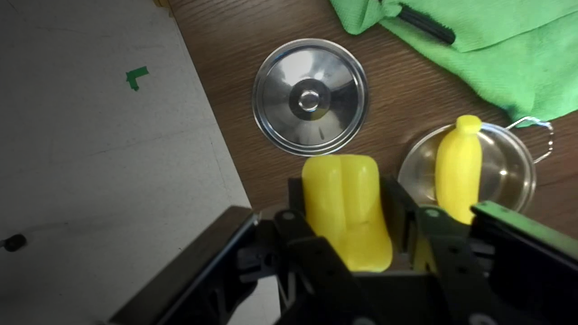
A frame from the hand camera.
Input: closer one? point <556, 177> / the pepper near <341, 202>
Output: The pepper near <341, 202>.
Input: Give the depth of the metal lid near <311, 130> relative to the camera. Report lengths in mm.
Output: Approx. 280 mm.
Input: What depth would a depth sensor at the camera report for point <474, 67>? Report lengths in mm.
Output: Approx. 246 mm.
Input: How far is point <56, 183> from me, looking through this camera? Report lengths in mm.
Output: Approx. 1040 mm.
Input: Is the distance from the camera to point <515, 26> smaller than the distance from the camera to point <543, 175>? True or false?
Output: True.
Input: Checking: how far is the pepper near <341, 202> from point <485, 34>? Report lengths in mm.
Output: Approx. 182 mm.
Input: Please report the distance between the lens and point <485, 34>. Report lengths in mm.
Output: Approx. 240 mm.
